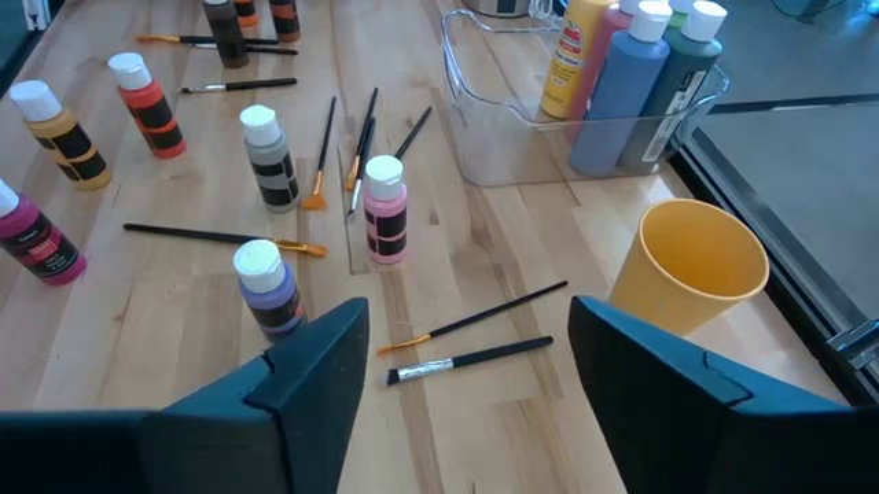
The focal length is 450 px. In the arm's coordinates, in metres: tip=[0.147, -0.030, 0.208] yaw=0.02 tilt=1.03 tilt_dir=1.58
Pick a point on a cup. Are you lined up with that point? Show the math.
Cup: pixel (687, 268)
Where the gripper would land if lowered vertically: (446, 489)
Gap right in the image ≈ 0.182 m
Gap up in the image ≈ 0.142 m
Image right, in the arm's axes = (cos(yaw), sin(yaw)) = (cos(0.02), sin(0.02)) = (1.000, 0.020)
Image up, in the arm's axes = (-sin(yaw), cos(yaw)) = (-0.020, 1.000)
Move = gap right · image right + gap up · image up = 0.182 · (1.000, 0.020) + 0.142 · (-0.020, 1.000) = (0.179, 0.146) m
Target = tip + move = (0.147, -0.030) + (0.179, 0.146) = (0.326, 0.116) m
Length of the move = √(0.179² + 0.146²) = 0.231 m
Lined up (within 0.02 m)? 0.231 ≥ 0.02, so no
